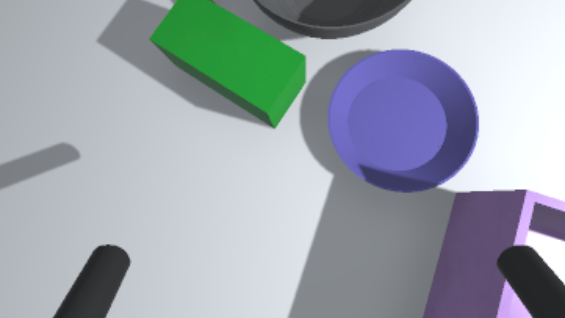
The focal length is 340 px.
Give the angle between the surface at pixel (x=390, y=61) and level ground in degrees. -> 46
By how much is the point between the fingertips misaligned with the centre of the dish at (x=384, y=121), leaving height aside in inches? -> 4.0
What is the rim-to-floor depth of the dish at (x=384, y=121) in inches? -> 0.6
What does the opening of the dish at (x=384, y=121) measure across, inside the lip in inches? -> 4.2
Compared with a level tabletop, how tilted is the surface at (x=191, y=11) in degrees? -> 0
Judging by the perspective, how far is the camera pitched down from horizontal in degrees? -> 83
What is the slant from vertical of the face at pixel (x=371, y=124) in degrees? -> 90
